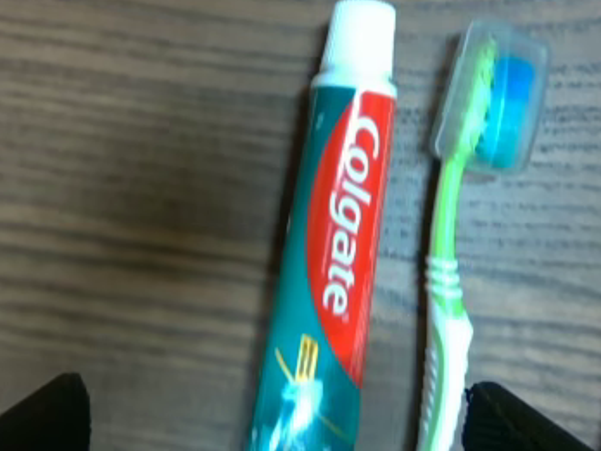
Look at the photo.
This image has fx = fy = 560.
Question: How far does the camera sit from the spot at pixel (265,277)?
Answer: 15.2 centimeters.

Question: I want to know how far the spot at pixel (518,137) is from the camera.
Answer: 13.4 centimeters.

Question: Depth estimate for the spot at pixel (354,133), please.
Answer: 13.2 centimeters.

Question: Guess how far the spot at pixel (180,109) is from the lens.
Answer: 15.2 centimeters.

Question: Say the depth of the spot at pixel (151,201).
Answer: 15.2 centimeters.

Question: Checking: how far is the spot at pixel (534,14) from my camera right now?
Answer: 15.3 centimeters.

Question: camera to the spot at pixel (25,99) distance pls
Answer: 15.2 centimeters.

